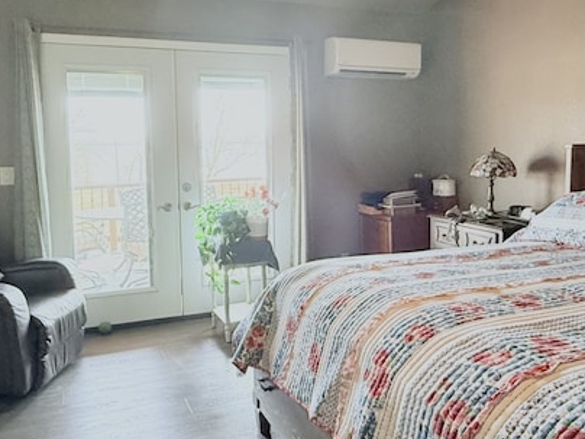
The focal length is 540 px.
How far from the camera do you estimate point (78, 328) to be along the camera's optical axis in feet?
11.0

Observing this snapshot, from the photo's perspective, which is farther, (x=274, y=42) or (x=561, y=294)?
(x=274, y=42)

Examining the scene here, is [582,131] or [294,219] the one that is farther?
[294,219]

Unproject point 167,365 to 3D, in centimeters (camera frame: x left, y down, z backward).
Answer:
(73, 85, -328)

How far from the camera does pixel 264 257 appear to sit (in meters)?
3.57

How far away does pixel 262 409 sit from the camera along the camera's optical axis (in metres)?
2.43

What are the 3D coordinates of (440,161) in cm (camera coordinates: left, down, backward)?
(-124, -49, -449)

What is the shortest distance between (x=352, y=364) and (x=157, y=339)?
240 centimetres

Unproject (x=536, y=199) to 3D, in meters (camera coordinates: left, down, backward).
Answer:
(-1.62, -0.14, -3.58)

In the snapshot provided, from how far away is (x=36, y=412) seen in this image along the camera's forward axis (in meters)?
2.75

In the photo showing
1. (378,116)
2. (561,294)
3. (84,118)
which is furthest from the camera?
(378,116)

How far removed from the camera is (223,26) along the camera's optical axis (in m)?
3.89

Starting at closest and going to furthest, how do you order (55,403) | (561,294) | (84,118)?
1. (561,294)
2. (55,403)
3. (84,118)

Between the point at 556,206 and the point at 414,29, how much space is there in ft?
7.37

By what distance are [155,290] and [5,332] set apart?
1.32 metres

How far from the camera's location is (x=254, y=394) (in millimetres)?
2535

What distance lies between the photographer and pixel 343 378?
5.39 feet

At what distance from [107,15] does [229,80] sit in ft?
3.00

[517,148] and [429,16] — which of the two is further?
[429,16]

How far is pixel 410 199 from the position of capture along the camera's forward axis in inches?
160

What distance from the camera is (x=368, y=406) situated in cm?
148

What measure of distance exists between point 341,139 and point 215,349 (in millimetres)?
1887

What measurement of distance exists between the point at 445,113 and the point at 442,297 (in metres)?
3.03
